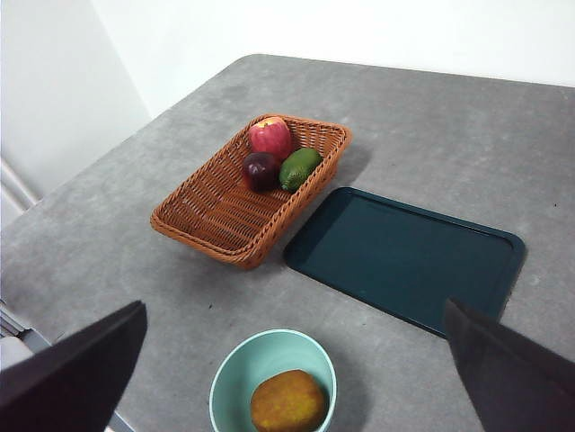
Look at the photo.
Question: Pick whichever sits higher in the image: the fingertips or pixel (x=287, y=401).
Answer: The fingertips are higher in the image.

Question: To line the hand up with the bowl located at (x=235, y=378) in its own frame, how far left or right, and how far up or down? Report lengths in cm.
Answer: It's 6.1 cm to the left and 23.7 cm down.

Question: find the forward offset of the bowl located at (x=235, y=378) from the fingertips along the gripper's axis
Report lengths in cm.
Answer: It's 22.6 cm.

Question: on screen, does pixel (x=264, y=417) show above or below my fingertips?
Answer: In the picture, pixel (x=264, y=417) is below the fingertips.

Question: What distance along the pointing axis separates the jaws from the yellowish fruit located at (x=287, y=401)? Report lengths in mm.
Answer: About 185 mm, forward only.

